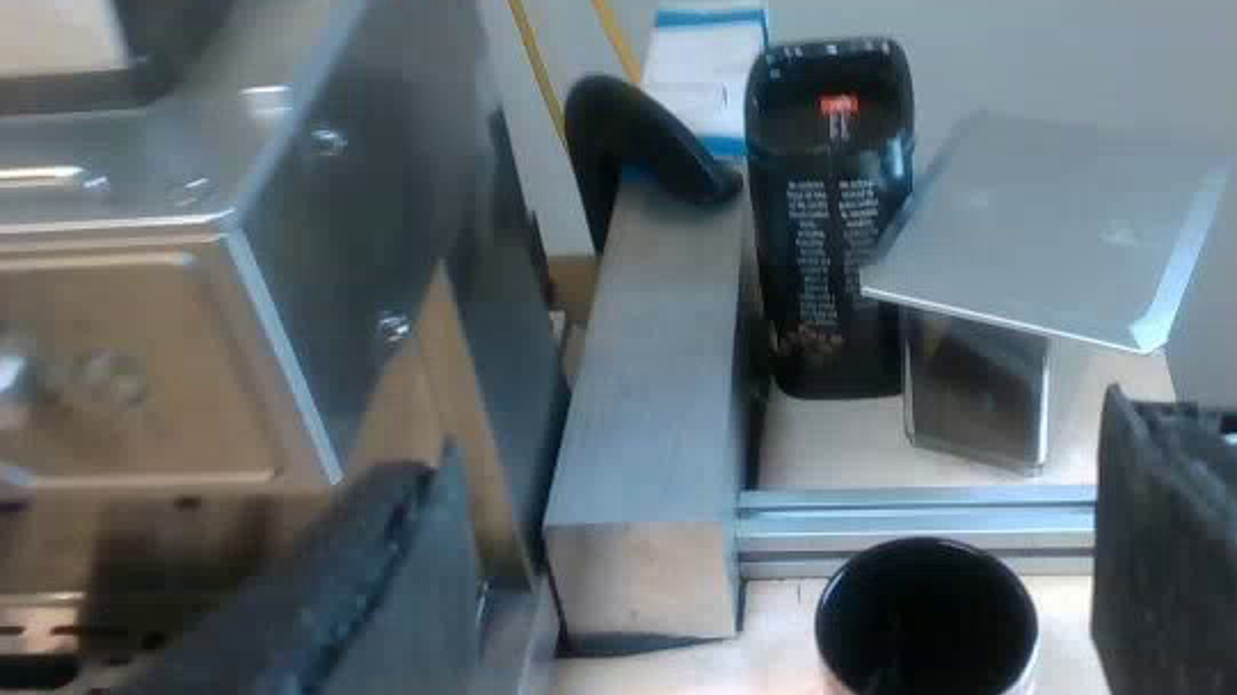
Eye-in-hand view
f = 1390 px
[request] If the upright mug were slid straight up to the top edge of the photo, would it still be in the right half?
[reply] Yes
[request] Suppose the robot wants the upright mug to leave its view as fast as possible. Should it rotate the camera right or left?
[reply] Left
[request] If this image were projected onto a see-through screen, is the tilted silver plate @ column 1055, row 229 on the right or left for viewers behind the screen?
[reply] Left
